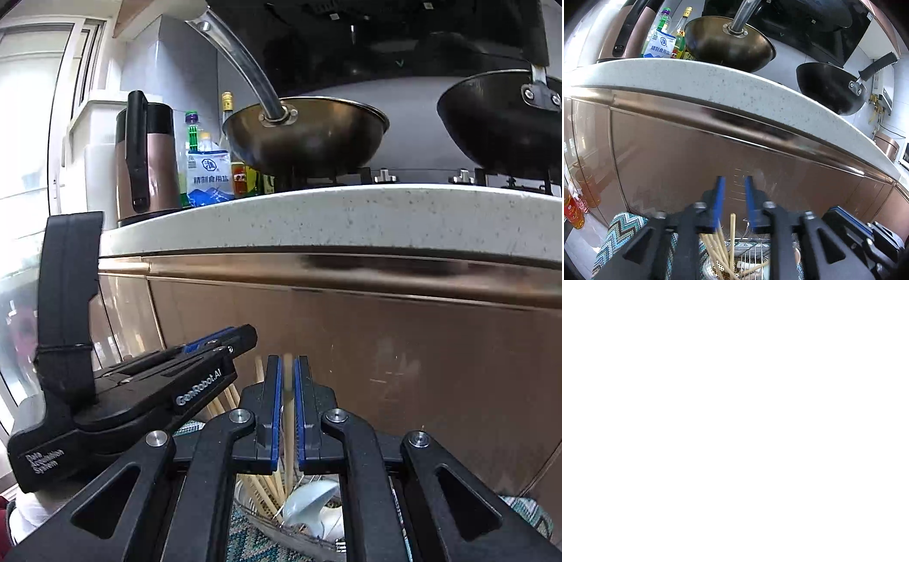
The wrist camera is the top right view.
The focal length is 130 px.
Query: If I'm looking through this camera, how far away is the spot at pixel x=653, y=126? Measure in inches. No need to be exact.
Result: The camera is 6 in from the spot at pixel x=653, y=126.
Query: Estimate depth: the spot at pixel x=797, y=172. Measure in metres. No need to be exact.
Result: Its depth is about 0.19 m.
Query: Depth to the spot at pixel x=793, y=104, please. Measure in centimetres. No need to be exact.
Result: It's about 14 cm away.
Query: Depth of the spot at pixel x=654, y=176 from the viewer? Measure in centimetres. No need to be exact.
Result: The camera is 19 cm from the spot at pixel x=654, y=176.
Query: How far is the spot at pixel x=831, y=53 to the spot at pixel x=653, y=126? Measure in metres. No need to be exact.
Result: I'd say 0.92 m.
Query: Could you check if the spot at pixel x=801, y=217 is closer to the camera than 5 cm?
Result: No
